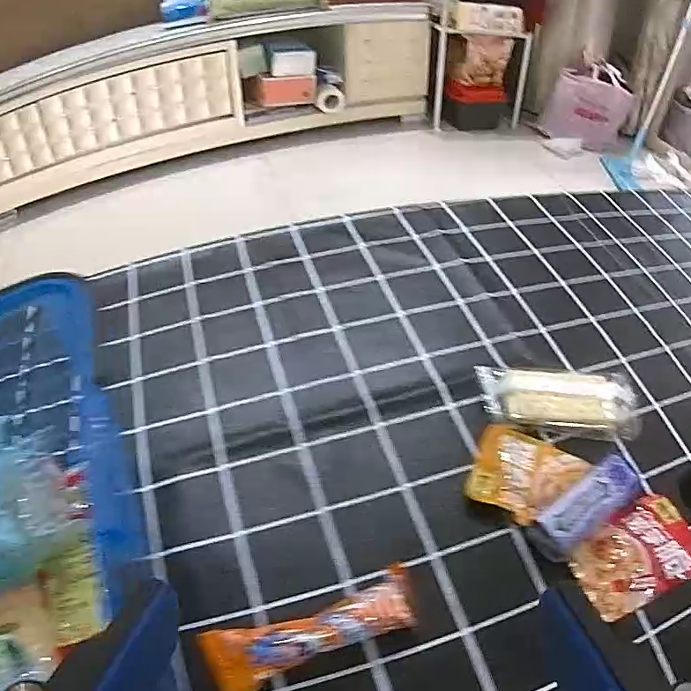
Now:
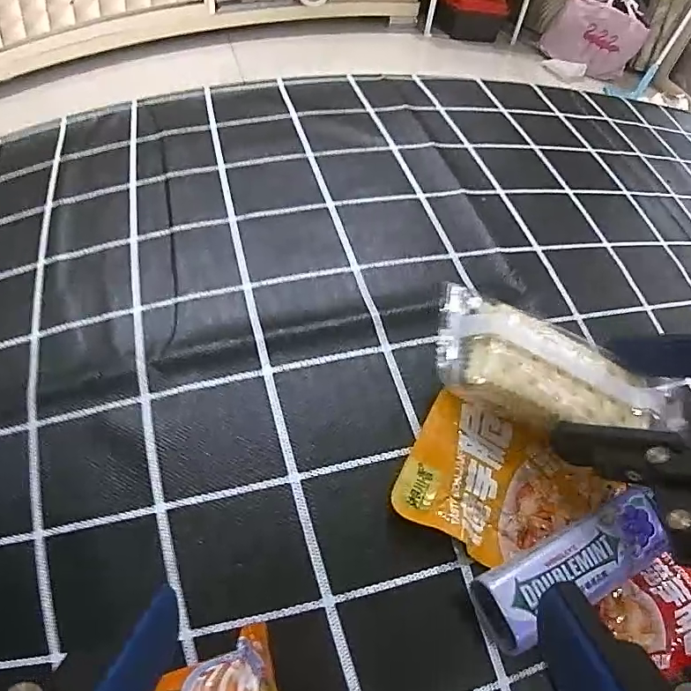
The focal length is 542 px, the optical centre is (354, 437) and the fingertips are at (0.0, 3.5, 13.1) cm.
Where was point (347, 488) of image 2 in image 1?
[437, 489]
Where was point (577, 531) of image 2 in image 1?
[584, 484]
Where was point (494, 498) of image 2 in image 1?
[528, 487]
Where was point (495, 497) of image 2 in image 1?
[529, 486]
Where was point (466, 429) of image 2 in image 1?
[506, 448]
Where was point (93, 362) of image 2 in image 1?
[259, 426]
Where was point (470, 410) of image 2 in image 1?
[507, 437]
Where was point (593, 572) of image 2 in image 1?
[597, 505]
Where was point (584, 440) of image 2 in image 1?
[582, 446]
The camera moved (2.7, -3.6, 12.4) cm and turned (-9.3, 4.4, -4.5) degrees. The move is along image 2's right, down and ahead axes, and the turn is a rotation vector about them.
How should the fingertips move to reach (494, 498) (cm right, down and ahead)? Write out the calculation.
Same point in image 1: (528, 487)
Lens distortion: small
Without the rotation = (528, 487) rotated by (9.3, -4.4, 4.5) degrees = (482, 410)
Shift in y = 410 - 498 = -88 px
Pixels from centre = 410 - 437 = -27 px
Depth = (focal length · move down - pixels from centre · move ahead) / shift = (542 · (-3.6) - (-27) · 12.4) / (-88) = (-1951.2 - (-334.8)) / (-88) = -1616.4 / (-88) = 18.4 cm
Right of the camera ≈ 4.9 cm
Down from the camera ≈ 2.1 cm
Offset = (right, down, depth) - fingertips = (4.9, 2.1, 18.4) - (0.0, 3.5, 13.1) = (4.9, -1.4, 5.3) cm
Is that point where the fingertips would close? no
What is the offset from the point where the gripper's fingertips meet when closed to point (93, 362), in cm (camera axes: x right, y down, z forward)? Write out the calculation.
Same point in image 1: (259, 426)
Lens distortion: too large to triangulate
Estimated depth ≈ 20.8 cm
Right of the camera ≈ -11.0 cm
Down from the camera ≈ -3.2 cm
Offset = (right, down, depth) - fingertips = (-11.0, -3.2, 20.8) - (0.0, 3.5, 13.1) = (-11.0, -6.7, 7.7) cm
Is that point where the fingertips would close? no
